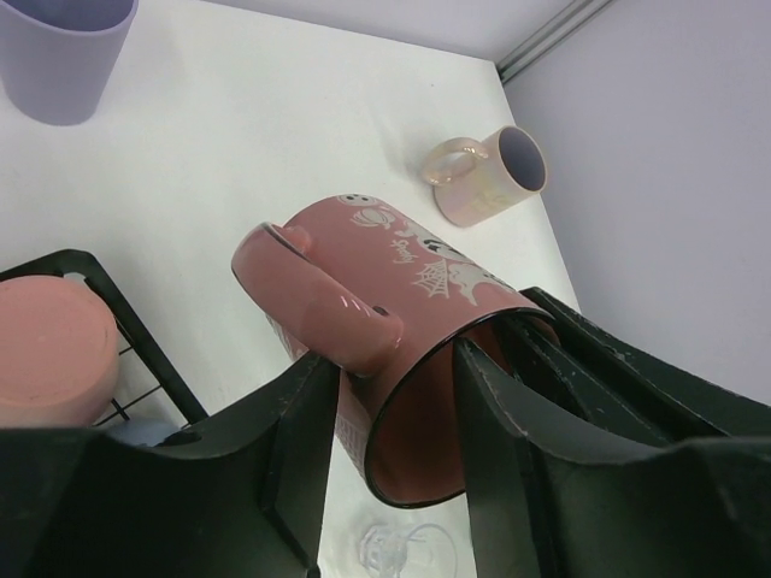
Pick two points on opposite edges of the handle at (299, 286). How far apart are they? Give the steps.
Physical size ≈ 5.9 cm
Edge pixels: (247, 237), (385, 366)
Apparent size = √((385 - 247)² + (366 - 237)²) = 189 px
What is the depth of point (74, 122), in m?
0.375
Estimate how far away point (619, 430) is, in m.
0.135
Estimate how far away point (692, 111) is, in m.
0.624
